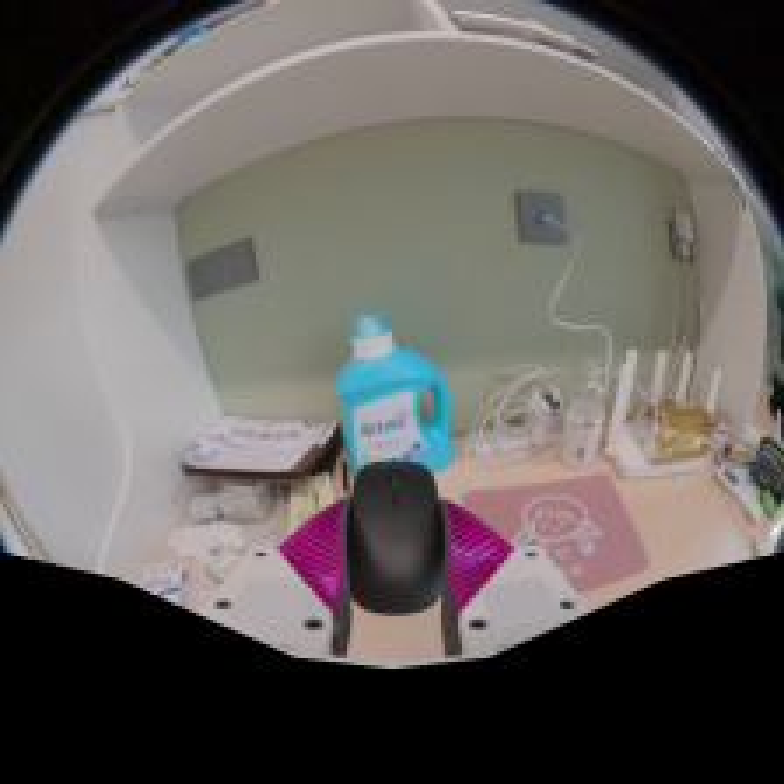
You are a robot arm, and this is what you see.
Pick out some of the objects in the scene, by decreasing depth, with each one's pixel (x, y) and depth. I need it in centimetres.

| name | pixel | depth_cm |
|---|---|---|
| white paper | [246, 446] | 52.9 |
| white power strip | [512, 439] | 51.8 |
| gray wall socket | [229, 267] | 49.9 |
| clear plastic bottle | [537, 411] | 47.6 |
| white cable | [512, 390] | 44.8 |
| brown clipboard | [309, 463] | 44.7 |
| blue detergent bottle | [383, 379] | 42.4 |
| clear plastic bottle | [586, 414] | 40.6 |
| gray wall socket | [530, 204] | 39.6 |
| crumpled white tissue | [197, 544] | 38.0 |
| pink mouse pad | [582, 526] | 33.7 |

